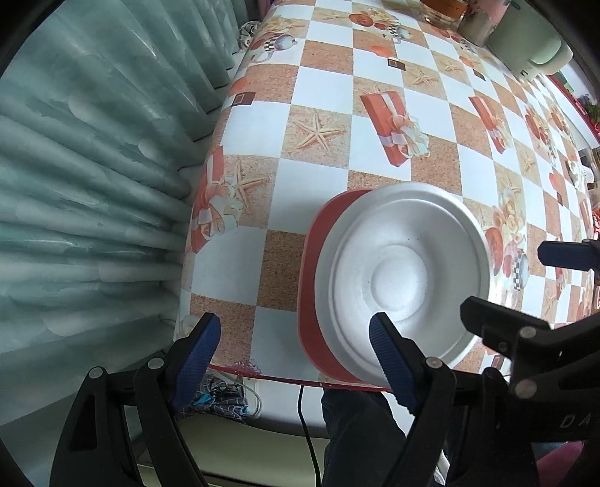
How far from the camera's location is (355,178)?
19.2 cm

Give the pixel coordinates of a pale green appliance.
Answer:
(532, 41)

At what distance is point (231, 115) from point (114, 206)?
0.41 meters

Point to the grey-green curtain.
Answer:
[93,157]

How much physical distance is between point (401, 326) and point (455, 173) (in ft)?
0.54

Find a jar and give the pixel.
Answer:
(443, 9)

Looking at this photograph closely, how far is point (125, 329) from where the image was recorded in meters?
0.48

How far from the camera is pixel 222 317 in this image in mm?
187

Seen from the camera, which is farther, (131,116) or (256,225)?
(131,116)

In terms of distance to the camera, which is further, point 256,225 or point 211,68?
point 211,68

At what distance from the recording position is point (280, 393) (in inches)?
26.47

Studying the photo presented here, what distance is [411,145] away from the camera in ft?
0.62

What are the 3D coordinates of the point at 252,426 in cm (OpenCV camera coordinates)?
(-15.4, 62.5, 66.8)

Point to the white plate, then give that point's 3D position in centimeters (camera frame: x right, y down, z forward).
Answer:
(405, 288), at (8.3, 2.4, 15.8)

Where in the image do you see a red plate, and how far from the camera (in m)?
[307, 299], 0.150 m

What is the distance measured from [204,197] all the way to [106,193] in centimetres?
38.2

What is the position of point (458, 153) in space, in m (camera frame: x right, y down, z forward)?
(0.177, -0.111, 0.185)

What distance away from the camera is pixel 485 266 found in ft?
0.39

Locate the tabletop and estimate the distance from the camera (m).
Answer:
[322,93], 0.195 m

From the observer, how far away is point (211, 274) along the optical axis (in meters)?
0.19

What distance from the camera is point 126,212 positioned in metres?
0.45

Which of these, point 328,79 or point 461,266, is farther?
point 328,79

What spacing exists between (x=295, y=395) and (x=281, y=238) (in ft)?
2.22
